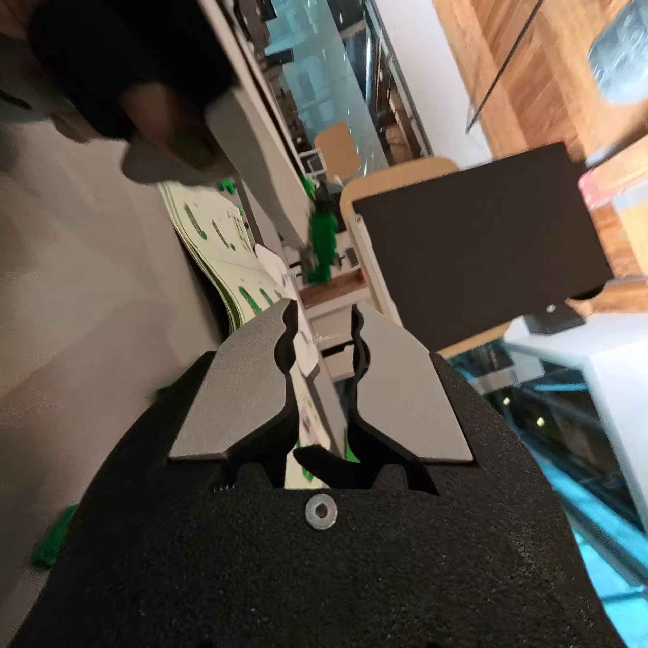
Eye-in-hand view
Depth difference? the point at [584, 261] vs. the point at [74, 40]. Answer in cm. No need to be exact. Say it as you would aloud.
Forty-four centimetres.
Depth difference? the point at [334, 330] vs. the point at [474, 493]. Answer in cm. No need to be exact. Say it as you would aloud.
Three hundred ninety-six centimetres.
Depth difference? the point at [410, 98] vs. the point at [47, 274]. Answer in cm. No need to be exact. Say it as you would aloud.
Three hundred fifty-seven centimetres.
i need the depth for the point at [605, 440]
Answer in cm. No need to be exact. Say it as you would aloud.
Three hundred eighteen centimetres.
Estimate, in the real 3D scene, the distance from the point at [410, 98] to the point at [605, 440]. Answer in cm. No need to be exact. Say it as you would aloud.
Four hundred ninety-three centimetres.
Find the distance between the point at [474, 493] and the point at [584, 261]. Answer in cm. No need to be exact. Say it as you would aloud.
Sixty-six centimetres.
